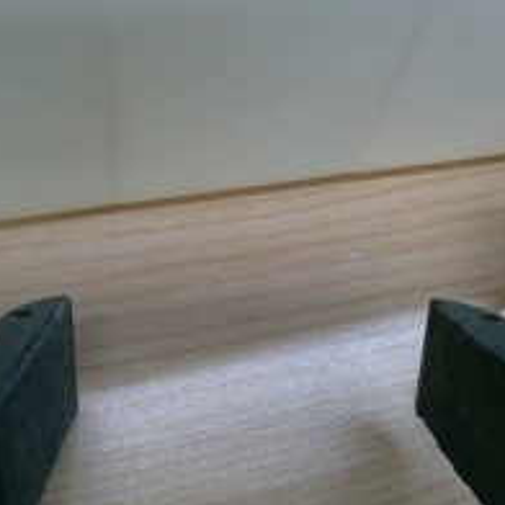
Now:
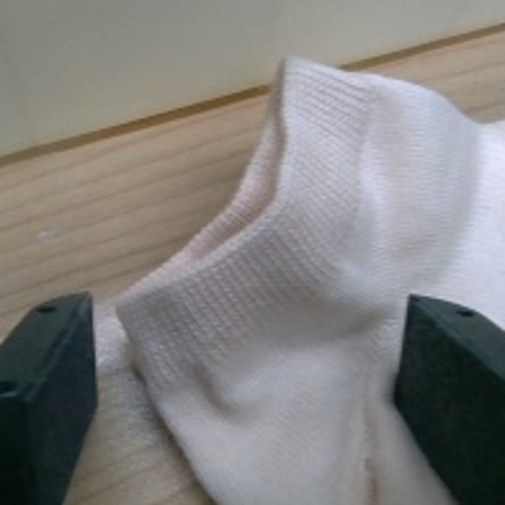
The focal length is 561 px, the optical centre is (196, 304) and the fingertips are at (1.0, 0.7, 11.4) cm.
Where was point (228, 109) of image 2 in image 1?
[504, 166]
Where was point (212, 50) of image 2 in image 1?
out of view
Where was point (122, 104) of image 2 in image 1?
[434, 147]
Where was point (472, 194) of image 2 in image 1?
out of view
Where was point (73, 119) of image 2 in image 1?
[390, 154]
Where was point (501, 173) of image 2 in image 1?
out of view
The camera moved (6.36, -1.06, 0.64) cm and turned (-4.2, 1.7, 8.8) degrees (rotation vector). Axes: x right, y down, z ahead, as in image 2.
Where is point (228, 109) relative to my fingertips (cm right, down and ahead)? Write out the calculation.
Match in image 1: (504, 166)
Lens distortion: small
Corrected for the turn = (504, 166) rotated by (4.2, -1.7, -8.8) degrees = (462, 79)
Parallax in x = 462 - 228 = 234 px
Pixels from centre = 462 - 196 = 266 px
Depth = (focal length · move right - pixels from centre · move ahead) / parallax = (561 · 6.36 - 266 · 0.64) / 234 = (3567.96 - 170.24) / 234 = 3397.72 / 234 = 14.5 cm
Right of the camera = (x - centre x) · depth / focal length = (228 - 196) · 14.5 / 561 = 0.8 cm
Down from the camera = (y - centre y) · depth / focal length = (109 - 304) · 14.5 / 561 = -5.0 cm
Offset = (right, down, depth) - fingertips = (0.8, -5.0, 14.5) - (1.0, 0.7, 11.4) = (-0.2, -5.7, 3.1) cm
Is that point where the fingertips would close? no
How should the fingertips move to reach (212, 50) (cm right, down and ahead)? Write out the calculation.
Match in image 1: out of view, so can't triangulate
Depth by eye ≈ 12.4 cm
Right of the camera = (x - centre x) · depth / focal length = (212 - 196) · 12.4 / 561 = 0.4 cm
Down from the camera = (y - centre y) · depth / focal length = (50 - 304) · 12.4 / 561 = -5.6 cm
Offset = (right, down, depth) - fingertips = (0.4, -5.6, 12.4) - (1.0, 0.7, 11.4) = (-0.6, -6.3, 1.0) cm
Is that point where the fingertips would close? no
